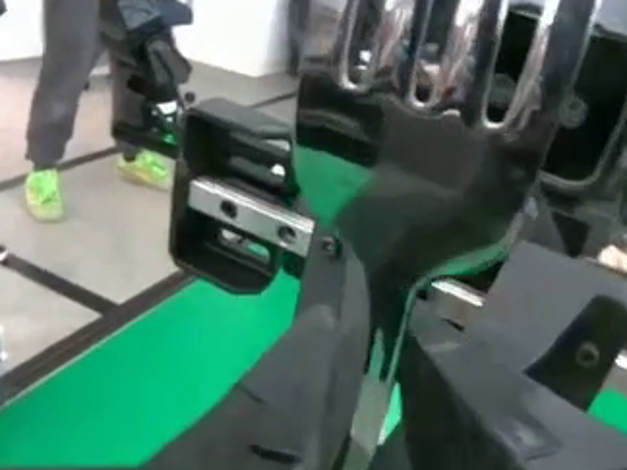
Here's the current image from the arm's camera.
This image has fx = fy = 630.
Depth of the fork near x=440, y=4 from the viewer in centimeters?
10.0

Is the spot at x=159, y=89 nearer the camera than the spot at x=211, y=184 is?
no

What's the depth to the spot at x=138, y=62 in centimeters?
71.8

